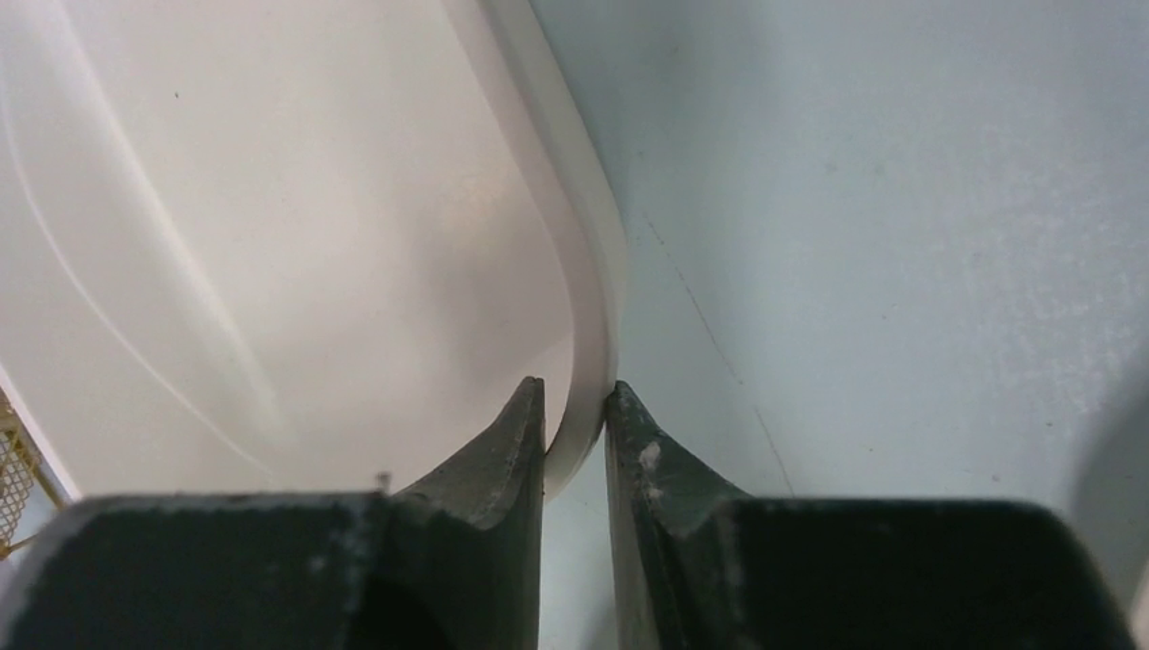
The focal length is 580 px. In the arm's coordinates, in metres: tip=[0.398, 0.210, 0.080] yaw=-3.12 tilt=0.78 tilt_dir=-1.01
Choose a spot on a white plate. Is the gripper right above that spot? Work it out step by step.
White plate: pixel (313, 243)
Where the gripper would land: (660, 338)
Error right in the image ≈ -0.160 m
Error up in the image ≈ 0.027 m
Image right, in the arm's axes = (cos(yaw), sin(yaw)) = (cos(-3.12), sin(-3.12)) = (-1.000, -0.022)
Image up, in the arm's axes = (-sin(yaw), cos(yaw)) = (0.022, -1.000)
Move = error right * image right + error up * image up = -0.160 * (-1.000, -0.022) + 0.027 * (0.022, -1.000) = (0.161, -0.023) m
Goal = tip + move = (0.398, 0.210) + (0.161, -0.023) = (0.559, 0.187) m
Distance to move = sqrt(0.161^2 + (-0.023)^2) = 0.163 m
Lined up (within 0.02 m)? 0.163 >= 0.02, so no
